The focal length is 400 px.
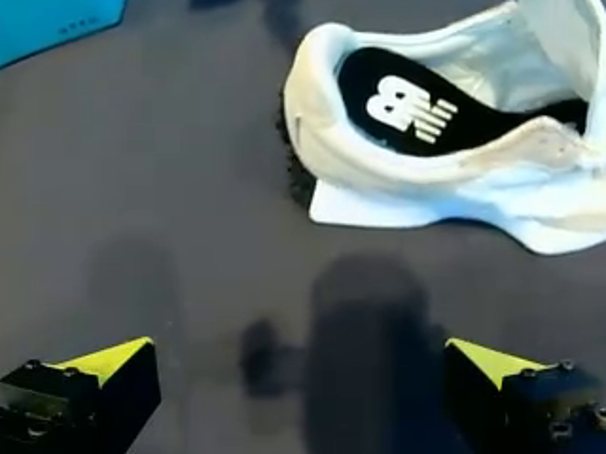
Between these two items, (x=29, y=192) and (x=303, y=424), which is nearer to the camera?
(x=303, y=424)

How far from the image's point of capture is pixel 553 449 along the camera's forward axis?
5.7cm

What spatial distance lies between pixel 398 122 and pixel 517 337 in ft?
0.514

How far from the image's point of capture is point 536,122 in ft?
0.468

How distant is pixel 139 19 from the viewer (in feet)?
1.142

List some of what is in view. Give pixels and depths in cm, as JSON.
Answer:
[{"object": "shoe", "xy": [476, 129], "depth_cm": 21.4}]

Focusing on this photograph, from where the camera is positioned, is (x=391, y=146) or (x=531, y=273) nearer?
(x=391, y=146)

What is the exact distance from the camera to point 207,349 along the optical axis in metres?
0.250

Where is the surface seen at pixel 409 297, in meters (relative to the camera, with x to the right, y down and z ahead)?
(0.067, 0.045, 0.242)

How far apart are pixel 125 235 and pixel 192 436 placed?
0.501 ft

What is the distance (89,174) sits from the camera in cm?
30.1

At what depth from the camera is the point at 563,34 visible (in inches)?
5.70

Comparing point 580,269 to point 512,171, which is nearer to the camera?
point 512,171

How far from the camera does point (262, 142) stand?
11.25 inches

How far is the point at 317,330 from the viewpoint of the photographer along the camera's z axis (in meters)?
0.245

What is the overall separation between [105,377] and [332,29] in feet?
0.529

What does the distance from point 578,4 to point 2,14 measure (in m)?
0.491

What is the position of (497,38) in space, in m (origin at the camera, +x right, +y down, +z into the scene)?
(0.104, -0.099, 0.179)
